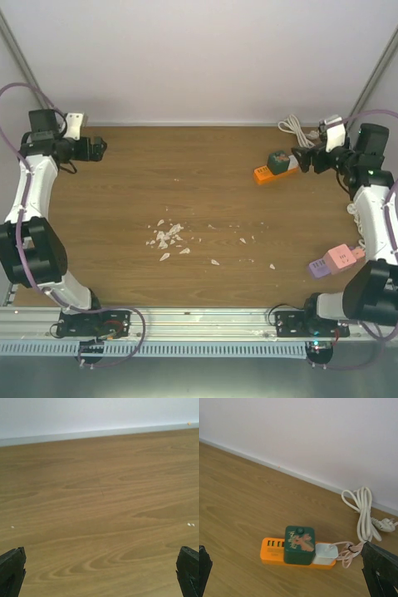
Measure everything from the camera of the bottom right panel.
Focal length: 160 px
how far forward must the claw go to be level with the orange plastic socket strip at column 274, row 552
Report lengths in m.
0.185 meters
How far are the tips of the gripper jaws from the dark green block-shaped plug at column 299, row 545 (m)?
0.201 meters
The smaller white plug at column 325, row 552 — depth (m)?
0.302 meters
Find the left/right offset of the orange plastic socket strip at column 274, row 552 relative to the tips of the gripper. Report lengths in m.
Left: 0.023 meters
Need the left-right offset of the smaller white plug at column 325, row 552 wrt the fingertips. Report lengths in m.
Right: 0.075 meters
